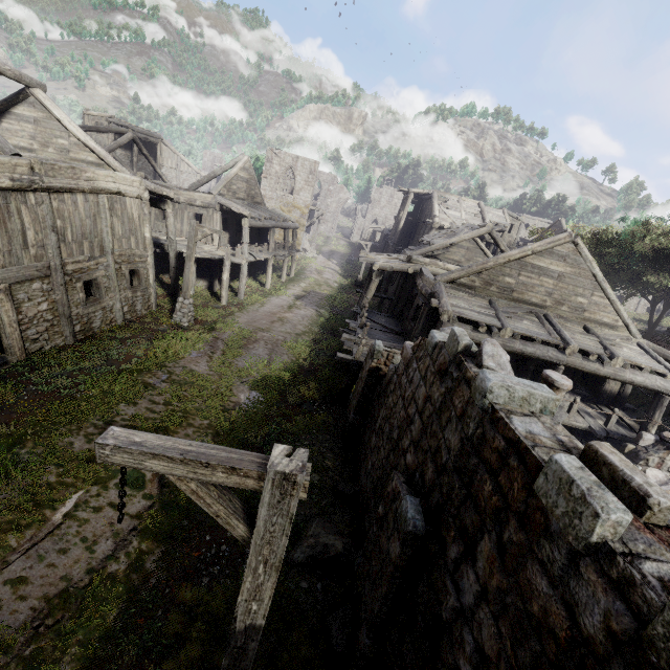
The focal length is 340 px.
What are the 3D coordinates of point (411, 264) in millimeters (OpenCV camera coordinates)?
(4138, -3800, 18016)

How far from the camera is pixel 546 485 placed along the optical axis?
7.87 ft

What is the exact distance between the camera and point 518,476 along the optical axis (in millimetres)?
2832

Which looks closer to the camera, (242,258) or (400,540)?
(400,540)

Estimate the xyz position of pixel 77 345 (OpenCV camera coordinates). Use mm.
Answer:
(-9140, 391, 11914)

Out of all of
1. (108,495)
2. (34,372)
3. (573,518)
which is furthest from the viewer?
(34,372)

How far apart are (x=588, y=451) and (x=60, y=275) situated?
14128mm

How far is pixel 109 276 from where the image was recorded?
13297mm

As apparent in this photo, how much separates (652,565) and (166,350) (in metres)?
13.5

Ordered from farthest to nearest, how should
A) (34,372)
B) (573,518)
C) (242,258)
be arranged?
(242,258)
(34,372)
(573,518)

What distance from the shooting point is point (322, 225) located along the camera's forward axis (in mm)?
63500

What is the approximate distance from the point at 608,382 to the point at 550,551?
51.5ft

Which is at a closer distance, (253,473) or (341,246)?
(253,473)

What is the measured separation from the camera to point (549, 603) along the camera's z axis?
227 cm

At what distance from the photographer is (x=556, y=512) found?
2.27 meters

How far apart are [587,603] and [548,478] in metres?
0.70

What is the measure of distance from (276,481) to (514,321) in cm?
1235

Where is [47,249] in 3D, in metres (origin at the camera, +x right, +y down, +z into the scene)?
(-9.03, -2.68, 10.52)

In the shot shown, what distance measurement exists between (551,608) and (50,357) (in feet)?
44.4

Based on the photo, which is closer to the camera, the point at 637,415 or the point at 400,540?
the point at 400,540

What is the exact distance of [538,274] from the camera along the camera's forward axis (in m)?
13.4

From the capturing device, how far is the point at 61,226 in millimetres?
10867

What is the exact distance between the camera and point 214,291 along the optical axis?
2244cm
